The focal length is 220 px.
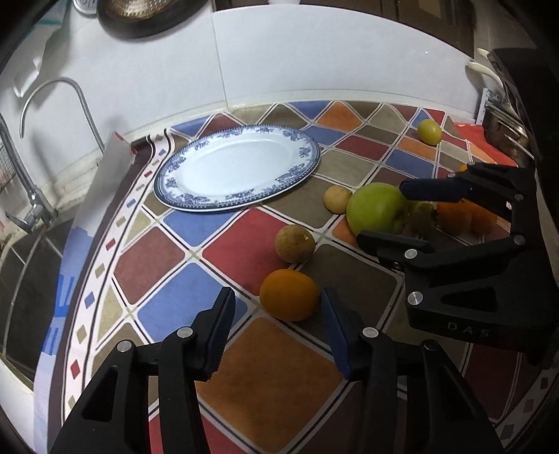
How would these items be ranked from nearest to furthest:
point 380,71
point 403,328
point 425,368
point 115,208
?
point 425,368 → point 403,328 → point 115,208 → point 380,71

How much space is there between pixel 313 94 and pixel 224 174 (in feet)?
0.843

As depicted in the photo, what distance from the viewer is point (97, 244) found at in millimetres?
199

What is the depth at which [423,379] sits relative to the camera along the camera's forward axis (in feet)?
0.162

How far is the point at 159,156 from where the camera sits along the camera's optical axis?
331mm

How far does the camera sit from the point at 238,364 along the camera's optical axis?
11.3cm

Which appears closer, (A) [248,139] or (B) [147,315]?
(B) [147,315]

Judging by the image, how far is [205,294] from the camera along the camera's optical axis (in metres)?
0.148

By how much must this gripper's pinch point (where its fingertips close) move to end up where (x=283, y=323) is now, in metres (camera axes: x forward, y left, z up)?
(0.000, -0.004, -0.021)

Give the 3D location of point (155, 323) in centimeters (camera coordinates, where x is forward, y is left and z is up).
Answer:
(13.3, 9.1, -6.4)

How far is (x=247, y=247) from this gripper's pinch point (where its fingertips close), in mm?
56

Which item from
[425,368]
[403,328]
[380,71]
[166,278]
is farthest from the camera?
[380,71]

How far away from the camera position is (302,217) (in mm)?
192

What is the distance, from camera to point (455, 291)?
63 millimetres

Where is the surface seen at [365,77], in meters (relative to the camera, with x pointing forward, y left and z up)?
(0.321, -0.180, 0.326)

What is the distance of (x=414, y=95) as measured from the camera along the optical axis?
1.135ft

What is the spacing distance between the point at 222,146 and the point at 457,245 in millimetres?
336

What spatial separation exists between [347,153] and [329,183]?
8.4 cm

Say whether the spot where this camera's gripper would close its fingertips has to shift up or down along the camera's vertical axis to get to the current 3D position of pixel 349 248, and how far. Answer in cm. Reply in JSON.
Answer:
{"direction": "up", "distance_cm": 2.6}

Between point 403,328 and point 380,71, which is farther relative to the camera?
point 380,71

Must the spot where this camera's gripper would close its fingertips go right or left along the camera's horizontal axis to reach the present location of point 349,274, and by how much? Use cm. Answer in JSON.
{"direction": "right", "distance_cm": 5.3}

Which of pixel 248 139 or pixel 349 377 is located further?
pixel 248 139

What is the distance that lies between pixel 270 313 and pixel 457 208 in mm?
185

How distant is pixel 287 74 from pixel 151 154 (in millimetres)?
296

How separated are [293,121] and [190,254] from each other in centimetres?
29.8

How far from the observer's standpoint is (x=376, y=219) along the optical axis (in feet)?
0.454

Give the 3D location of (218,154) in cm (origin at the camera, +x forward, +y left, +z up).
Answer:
(29.1, 8.6, 12.2)
